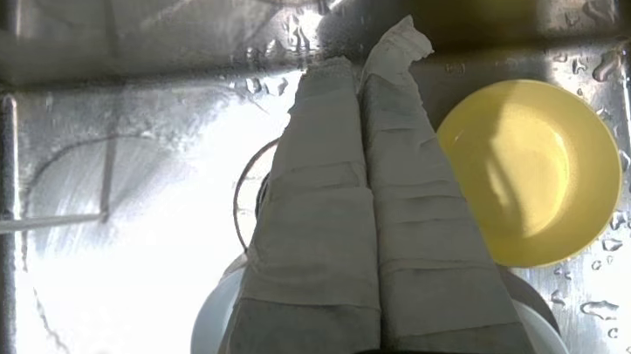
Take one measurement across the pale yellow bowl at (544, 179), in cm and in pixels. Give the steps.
Real span: about 12.4 cm
Edges: (500, 83), (577, 251)
Span in the image = sqrt((577 - 500)^2 + (251 - 83)^2) = 185 px
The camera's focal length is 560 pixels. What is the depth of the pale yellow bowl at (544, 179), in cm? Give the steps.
Distance = focal length * real span / span in the image = 560 * 12.4 / 185 = 37.5 cm
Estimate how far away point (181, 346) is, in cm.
41.4
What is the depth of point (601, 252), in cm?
38.9
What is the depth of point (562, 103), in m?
0.38
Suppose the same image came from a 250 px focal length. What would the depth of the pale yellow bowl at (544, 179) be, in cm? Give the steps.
Distance = focal length * real span / span in the image = 250 * 12.4 / 185 = 16.8 cm
